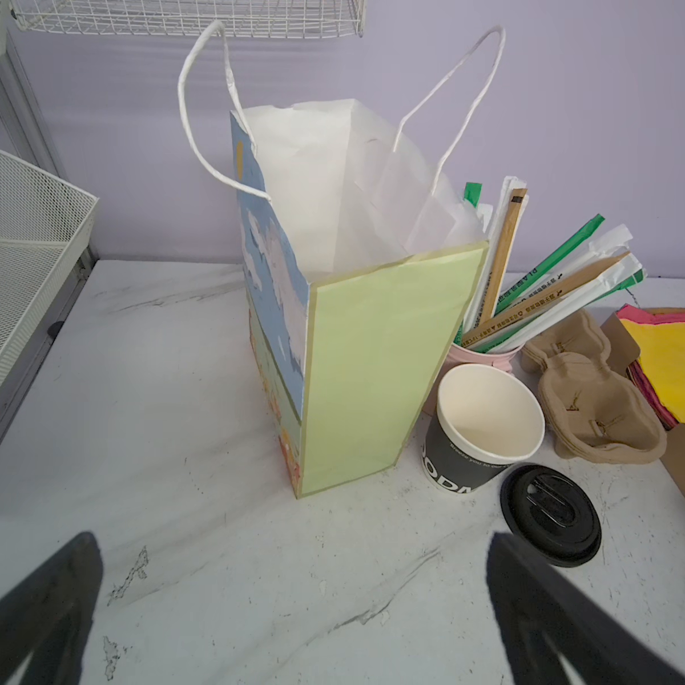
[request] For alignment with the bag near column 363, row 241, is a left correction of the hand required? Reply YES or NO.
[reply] NO
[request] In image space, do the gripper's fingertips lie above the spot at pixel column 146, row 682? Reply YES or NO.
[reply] YES
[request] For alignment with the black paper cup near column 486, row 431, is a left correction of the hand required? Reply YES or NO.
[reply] NO
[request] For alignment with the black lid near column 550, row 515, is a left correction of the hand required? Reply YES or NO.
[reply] NO
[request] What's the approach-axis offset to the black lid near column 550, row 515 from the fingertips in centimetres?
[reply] 19.2
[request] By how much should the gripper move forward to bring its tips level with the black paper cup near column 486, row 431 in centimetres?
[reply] 23.0
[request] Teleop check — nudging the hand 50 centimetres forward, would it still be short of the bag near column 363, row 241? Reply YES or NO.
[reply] NO
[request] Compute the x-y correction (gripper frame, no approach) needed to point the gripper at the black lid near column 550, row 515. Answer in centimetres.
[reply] right by 24.4 and down by 21.8
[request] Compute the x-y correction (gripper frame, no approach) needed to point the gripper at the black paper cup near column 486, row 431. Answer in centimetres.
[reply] right by 18.5 and down by 15.5
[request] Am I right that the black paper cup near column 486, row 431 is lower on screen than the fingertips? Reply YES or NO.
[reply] NO
